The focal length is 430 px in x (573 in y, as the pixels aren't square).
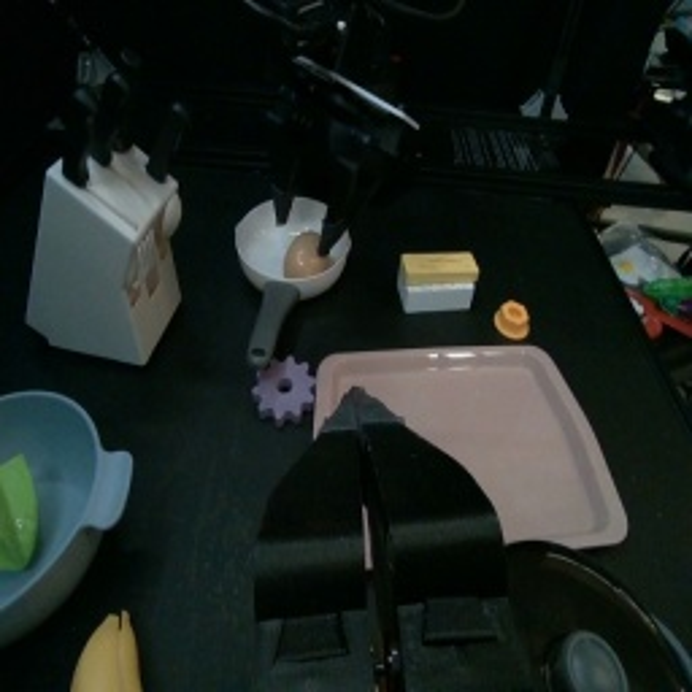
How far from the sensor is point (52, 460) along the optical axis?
0.285 meters

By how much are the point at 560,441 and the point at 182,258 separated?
381 mm

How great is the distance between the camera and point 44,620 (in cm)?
22.8

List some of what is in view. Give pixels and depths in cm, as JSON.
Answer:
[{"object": "egg", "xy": [314, 252], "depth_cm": 40.1}, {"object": "purple gear", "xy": [285, 396], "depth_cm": 34.0}, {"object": "pink tray", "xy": [498, 447], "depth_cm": 32.8}, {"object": "yellow block", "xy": [439, 274], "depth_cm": 40.1}, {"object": "white knife block", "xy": [98, 244], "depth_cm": 29.7}, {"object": "blue bowl", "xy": [63, 482], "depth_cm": 28.4}]

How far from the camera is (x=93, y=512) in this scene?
0.229m

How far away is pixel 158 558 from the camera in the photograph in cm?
27.0

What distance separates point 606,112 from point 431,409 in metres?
0.567

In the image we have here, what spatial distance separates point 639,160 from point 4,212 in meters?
0.895

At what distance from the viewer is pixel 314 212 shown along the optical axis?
0.461m

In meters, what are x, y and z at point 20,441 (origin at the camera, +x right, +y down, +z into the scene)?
(-0.219, 0.047, 0.280)

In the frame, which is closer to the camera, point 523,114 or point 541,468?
point 541,468

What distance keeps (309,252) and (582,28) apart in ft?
1.693

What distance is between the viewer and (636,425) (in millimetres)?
347

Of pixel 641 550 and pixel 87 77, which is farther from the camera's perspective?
pixel 87 77

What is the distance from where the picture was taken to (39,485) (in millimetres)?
283

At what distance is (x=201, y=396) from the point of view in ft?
1.131

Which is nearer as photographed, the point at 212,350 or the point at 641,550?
the point at 641,550

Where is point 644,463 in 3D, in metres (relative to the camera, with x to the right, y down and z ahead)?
(0.232, 0.067, 0.327)
